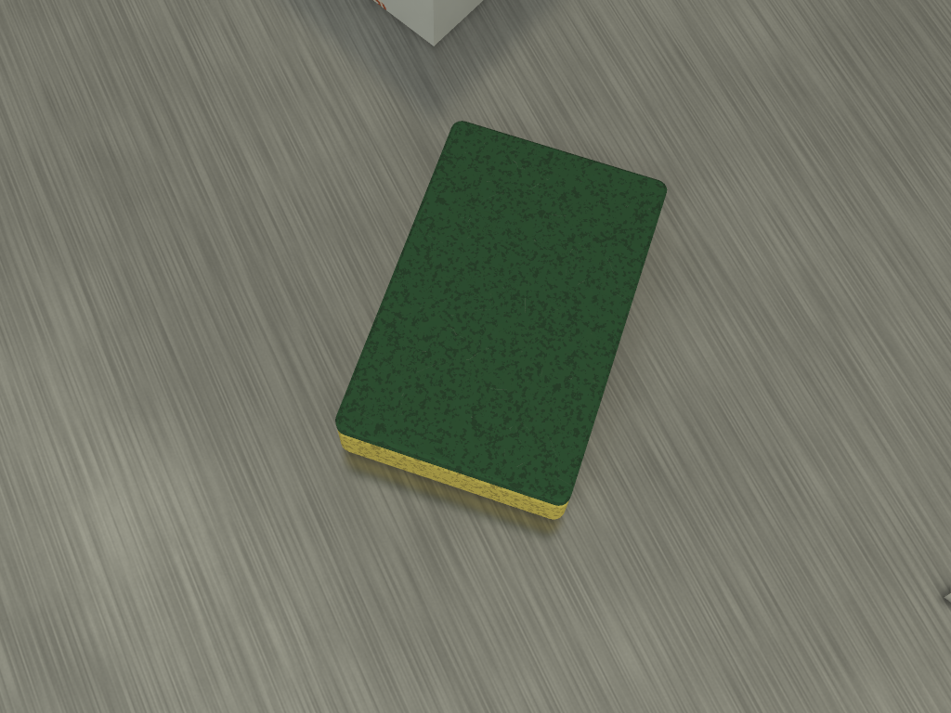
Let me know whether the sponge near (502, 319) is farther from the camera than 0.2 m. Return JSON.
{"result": true}
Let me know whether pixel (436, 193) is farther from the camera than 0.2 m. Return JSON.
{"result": true}
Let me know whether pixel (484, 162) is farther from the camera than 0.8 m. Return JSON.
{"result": false}
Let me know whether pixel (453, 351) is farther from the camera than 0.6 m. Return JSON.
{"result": false}
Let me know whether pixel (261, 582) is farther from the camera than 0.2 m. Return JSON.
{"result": true}
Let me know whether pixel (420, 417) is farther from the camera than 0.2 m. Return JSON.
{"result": true}
